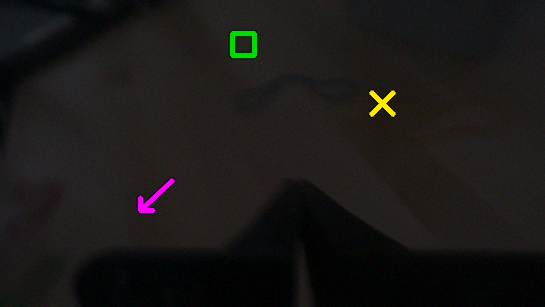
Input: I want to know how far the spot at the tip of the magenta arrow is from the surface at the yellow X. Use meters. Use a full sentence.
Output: The spot at the tip of the magenta arrow and the surface at the yellow X sit about 0.270m from each other.
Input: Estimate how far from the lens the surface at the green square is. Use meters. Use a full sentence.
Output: The surface at the green square lies at roughly 0.396m from the camera.
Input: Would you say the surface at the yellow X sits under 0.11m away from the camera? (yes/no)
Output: no
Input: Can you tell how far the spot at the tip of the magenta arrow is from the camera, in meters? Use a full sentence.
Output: Looking through the camera, the spot at the tip of the magenta arrow is about 0.288m away.
